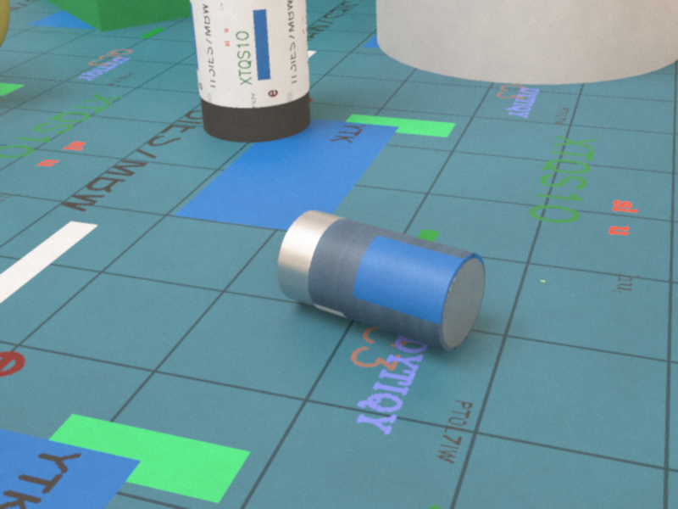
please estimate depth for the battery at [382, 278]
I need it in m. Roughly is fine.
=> 0.22 m.
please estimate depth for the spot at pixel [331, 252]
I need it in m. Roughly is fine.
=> 0.23 m.
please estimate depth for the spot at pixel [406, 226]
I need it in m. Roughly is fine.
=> 0.29 m.
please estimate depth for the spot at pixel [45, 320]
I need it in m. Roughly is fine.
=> 0.25 m.
